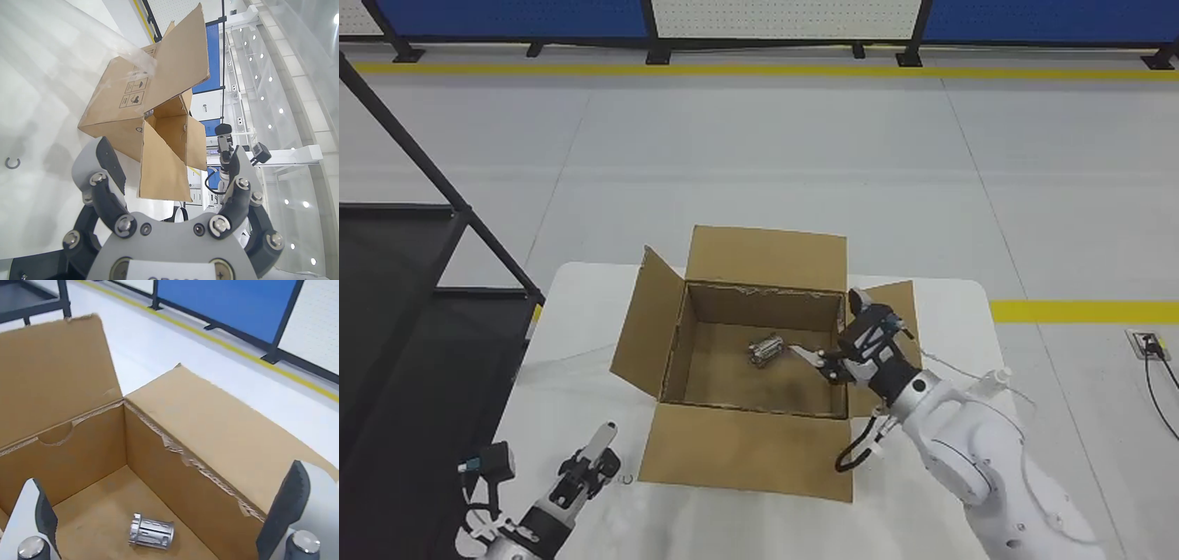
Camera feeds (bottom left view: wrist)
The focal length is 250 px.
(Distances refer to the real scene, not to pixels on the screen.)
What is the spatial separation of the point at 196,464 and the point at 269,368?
2.063 meters

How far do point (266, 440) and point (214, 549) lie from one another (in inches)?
7.37

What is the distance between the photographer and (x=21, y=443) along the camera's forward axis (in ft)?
1.043

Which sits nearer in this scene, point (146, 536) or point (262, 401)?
point (146, 536)

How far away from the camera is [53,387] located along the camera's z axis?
33.2cm

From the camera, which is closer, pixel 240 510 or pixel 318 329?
pixel 240 510

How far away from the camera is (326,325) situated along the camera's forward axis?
1.906m

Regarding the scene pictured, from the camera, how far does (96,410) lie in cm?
38.3

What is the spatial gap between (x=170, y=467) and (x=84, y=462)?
5.91 inches

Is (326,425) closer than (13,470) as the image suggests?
No

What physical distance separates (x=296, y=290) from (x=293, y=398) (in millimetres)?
827

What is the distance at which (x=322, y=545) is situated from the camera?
77 millimetres

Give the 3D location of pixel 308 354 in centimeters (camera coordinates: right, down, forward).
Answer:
(115.3, -53.6, 207.4)

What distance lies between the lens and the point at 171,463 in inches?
14.29

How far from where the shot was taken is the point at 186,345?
233.5 cm

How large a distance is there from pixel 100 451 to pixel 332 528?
391 millimetres

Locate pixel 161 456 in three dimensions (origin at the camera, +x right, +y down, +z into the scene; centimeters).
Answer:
(-1.4, 6.0, 37.8)

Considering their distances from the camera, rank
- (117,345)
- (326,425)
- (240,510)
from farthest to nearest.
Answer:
(117,345)
(326,425)
(240,510)

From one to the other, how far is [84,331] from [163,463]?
215mm

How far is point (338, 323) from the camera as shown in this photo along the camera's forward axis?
1.844 meters

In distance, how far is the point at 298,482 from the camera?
0.088 m

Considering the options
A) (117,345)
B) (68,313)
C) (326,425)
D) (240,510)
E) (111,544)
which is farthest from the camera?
(117,345)

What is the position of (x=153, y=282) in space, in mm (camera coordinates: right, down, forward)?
(-162, -1358, 2596)
